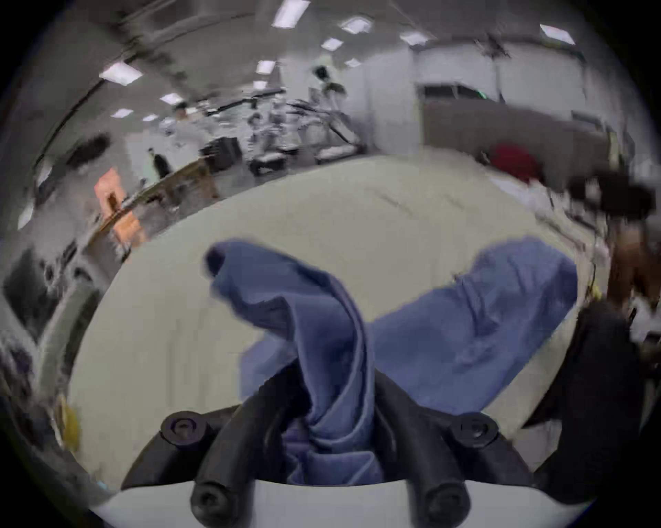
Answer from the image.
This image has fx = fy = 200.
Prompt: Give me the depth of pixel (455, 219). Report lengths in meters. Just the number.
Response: 0.346

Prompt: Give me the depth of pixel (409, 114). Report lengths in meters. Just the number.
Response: 0.945

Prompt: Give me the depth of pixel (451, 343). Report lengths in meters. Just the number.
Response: 0.141

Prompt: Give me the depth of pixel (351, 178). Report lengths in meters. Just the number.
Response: 0.651

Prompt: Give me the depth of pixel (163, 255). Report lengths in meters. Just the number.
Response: 0.587

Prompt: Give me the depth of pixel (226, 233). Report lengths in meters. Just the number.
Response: 0.542

